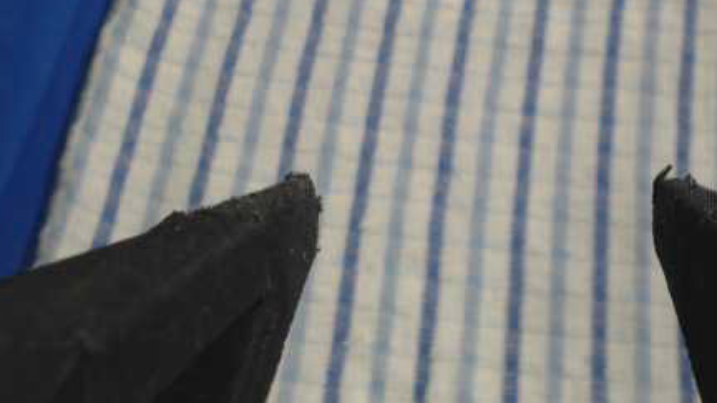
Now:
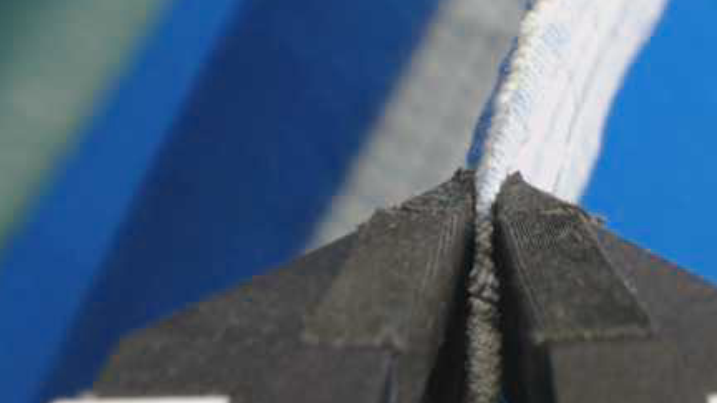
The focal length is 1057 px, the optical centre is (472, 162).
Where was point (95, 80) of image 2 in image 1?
out of view
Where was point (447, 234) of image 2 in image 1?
on the gripper
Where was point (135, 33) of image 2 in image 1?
out of view
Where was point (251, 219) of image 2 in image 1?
out of view
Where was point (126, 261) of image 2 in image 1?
out of view
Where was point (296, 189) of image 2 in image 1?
out of view
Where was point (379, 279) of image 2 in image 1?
on the gripper
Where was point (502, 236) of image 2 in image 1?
on the gripper
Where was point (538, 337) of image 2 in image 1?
on the gripper
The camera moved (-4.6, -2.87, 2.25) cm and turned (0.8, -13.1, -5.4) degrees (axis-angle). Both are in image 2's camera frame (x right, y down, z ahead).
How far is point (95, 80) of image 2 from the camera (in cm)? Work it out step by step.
Match in image 1: out of view, so can't triangulate
Depth by eye: about 41.6 cm
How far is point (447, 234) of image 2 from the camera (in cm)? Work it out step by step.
Match in image 1: it moves with the camera, so can't triangulate
Depth by eye: about 12.6 cm
